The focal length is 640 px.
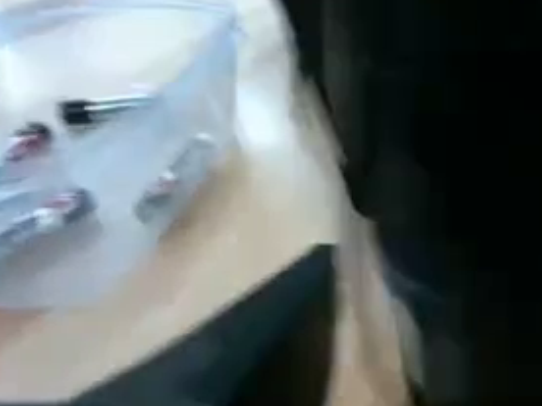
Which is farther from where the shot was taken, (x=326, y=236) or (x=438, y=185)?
(x=326, y=236)

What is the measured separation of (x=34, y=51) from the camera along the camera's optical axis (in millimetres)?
391

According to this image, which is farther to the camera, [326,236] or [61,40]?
[61,40]

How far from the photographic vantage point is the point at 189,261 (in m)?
0.215

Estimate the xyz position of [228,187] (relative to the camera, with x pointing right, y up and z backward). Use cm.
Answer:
(-1.4, 0.6, -25.0)

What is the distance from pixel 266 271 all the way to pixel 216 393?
0.141 m

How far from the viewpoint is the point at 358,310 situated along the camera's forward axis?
0.599ft

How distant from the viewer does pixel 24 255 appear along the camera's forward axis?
21.1 centimetres

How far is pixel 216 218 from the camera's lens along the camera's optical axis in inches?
9.20

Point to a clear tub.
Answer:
(2, 144)

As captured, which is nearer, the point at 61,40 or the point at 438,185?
the point at 438,185

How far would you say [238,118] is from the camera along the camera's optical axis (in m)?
0.302

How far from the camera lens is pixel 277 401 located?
7.6 centimetres

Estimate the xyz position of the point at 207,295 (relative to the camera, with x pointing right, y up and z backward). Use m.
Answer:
(-0.017, -0.027, -0.200)

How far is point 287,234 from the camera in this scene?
22.1 cm

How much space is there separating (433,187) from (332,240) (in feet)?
0.478

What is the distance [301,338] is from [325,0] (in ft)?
0.136

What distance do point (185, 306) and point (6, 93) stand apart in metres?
0.196
